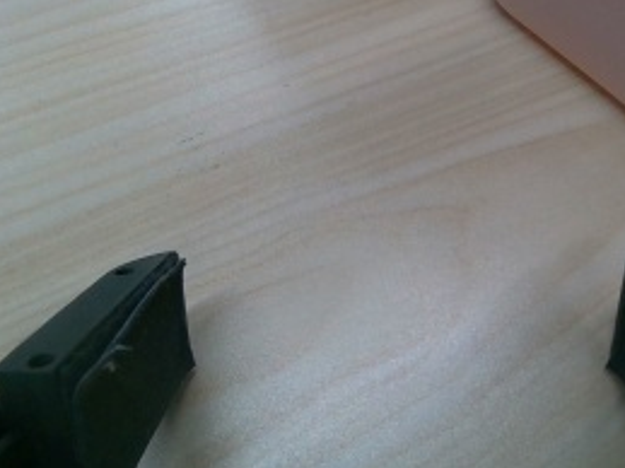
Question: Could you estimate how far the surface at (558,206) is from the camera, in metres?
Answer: 0.115 metres

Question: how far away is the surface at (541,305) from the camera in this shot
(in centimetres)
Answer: 10.3 centimetres

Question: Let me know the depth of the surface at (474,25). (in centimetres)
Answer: 14.5 centimetres

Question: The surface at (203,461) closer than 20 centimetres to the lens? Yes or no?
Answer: yes

